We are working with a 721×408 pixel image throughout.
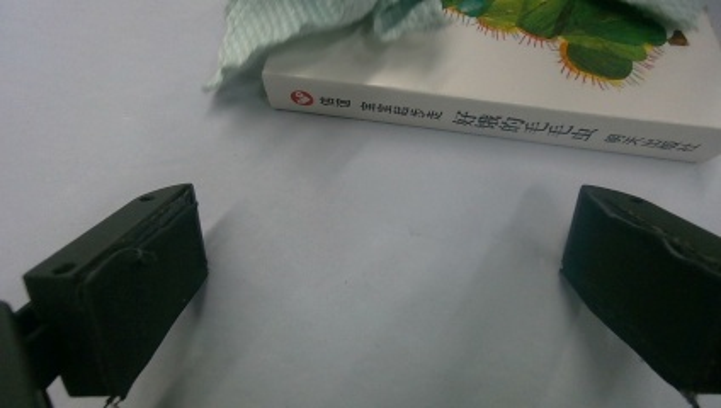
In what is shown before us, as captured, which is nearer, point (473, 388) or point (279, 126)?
point (473, 388)

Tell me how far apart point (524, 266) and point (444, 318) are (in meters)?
0.026

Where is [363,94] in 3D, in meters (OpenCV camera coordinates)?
(0.001, -0.031, 0.103)

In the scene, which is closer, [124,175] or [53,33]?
[124,175]

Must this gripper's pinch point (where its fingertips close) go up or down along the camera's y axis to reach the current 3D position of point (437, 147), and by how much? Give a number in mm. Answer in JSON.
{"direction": "up", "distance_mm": 25}

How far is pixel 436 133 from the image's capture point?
113 mm

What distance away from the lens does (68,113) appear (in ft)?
0.373

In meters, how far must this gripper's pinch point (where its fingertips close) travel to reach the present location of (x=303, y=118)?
0.044

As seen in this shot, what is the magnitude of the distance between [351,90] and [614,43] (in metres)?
0.079

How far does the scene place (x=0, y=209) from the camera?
101 mm

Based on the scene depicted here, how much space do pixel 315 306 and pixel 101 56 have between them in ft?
0.364

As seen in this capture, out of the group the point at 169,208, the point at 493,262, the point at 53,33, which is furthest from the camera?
the point at 53,33

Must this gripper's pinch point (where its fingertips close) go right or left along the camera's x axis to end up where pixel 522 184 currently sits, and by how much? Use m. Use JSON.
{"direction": "right", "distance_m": 0.037}

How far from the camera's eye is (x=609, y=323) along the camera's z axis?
75 millimetres

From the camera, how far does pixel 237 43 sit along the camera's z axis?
0.102m

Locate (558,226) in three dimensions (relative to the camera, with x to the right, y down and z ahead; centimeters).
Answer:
(5.4, 0.6, 10.1)

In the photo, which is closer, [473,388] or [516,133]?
[473,388]

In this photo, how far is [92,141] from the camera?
0.360ft

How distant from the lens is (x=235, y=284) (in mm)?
94

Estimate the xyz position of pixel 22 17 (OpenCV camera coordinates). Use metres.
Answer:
(-0.118, -0.065, 0.129)

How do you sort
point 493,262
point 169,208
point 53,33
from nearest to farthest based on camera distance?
point 169,208 < point 493,262 < point 53,33

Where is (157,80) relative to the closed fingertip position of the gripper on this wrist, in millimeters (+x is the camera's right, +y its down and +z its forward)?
(-76, -48, 6)

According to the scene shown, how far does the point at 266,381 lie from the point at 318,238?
3.6cm

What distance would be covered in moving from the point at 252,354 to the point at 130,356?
32 millimetres

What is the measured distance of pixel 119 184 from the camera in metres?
0.104

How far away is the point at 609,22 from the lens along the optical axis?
0.111m

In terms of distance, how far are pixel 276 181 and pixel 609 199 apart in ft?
0.267
